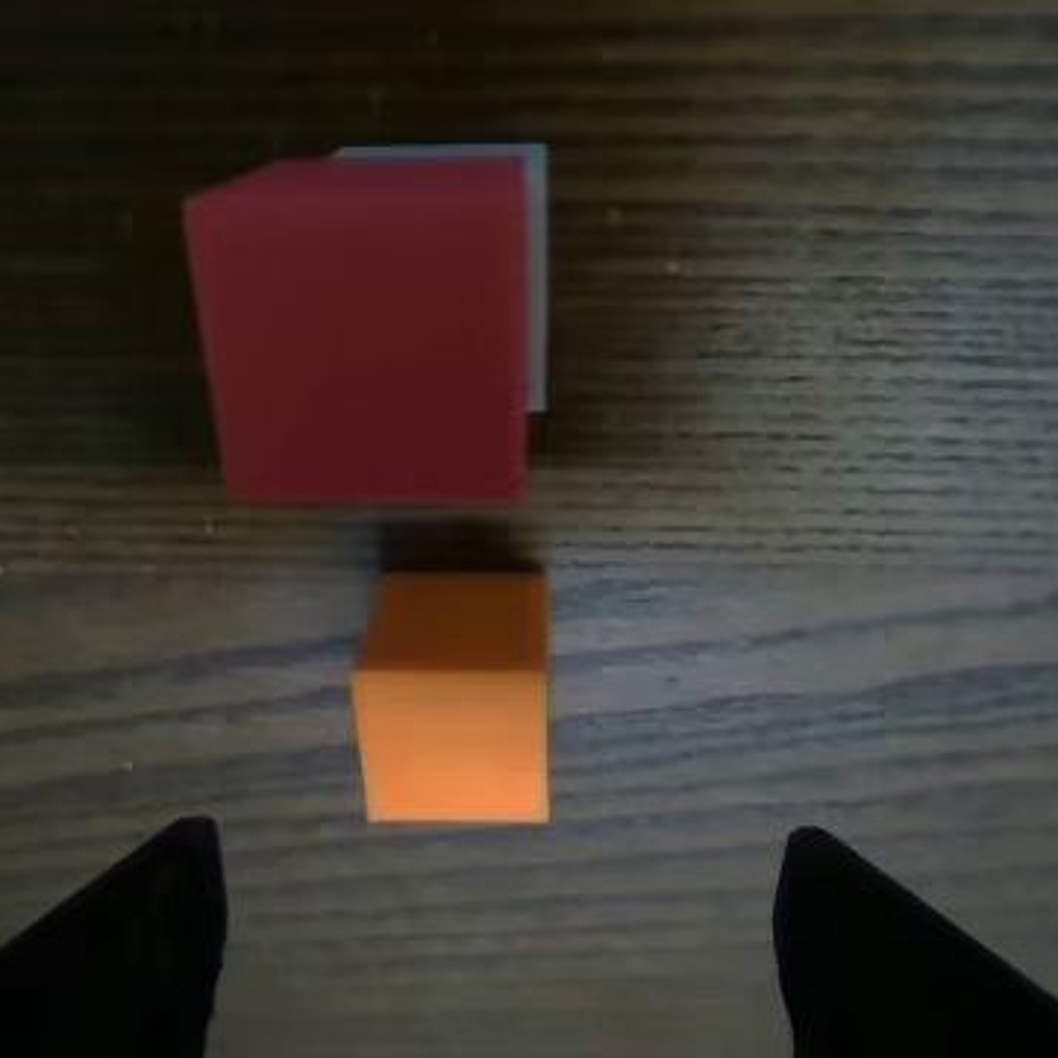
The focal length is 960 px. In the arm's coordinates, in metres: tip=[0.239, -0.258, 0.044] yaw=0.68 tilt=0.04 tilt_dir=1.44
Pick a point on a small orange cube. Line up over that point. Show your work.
Small orange cube: at (454, 697)
Where the gripper would land: (498, 703)
Error right in the picture ≈ -0.006 m
Error up in the picture ≈ 0.001 m
Picture right, in the arm's axes = (cos(yaw), sin(yaw)) = (cos(0.68), sin(0.68)) = (0.778, 0.629)
Picture up, in the arm's axes = (-sin(yaw), cos(yaw)) = (-0.629, 0.778)
Move = error right × picture right + error up × picture up = -0.006 × (0.778, 0.629) + 0.001 × (-0.629, 0.778) = (-0.005, -0.003) m
New position = tip + move = (0.239, -0.258) + (-0.005, -0.003) = (0.234, -0.261) m
Length of the move = √((-0.005)² + (-0.003)²) = 0.006 m
Lined up already (within 0.02 m)? 0.006 < 0.02, so yes
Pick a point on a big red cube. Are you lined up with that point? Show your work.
Big red cube: at (368, 330)
Where the gripper would land: (498, 703)
Error right in the picture ≈ -0.009 m
Error up in the picture ≈ 0.056 m
Picture right, in the arm's axes = (cos(yaw), sin(yaw)) = (cos(0.68), sin(0.68)) = (0.778, 0.629)
Picture up, in the arm's axes = (-sin(yaw), cos(yaw)) = (-0.629, 0.778)
Move = error right × picture right + error up × picture up = -0.009 × (0.778, 0.629) + 0.056 × (-0.629, 0.778) = (-0.042, 0.038) m
New position = tip + move = (0.239, -0.258) + (-0.042, 0.038) = (0.197, -0.220) m
Length of the move = √((-0.042)² + 0.038²) = 0.057 m
Lined up (within 0.02 m)? 0.057 ≥ 0.02, so no
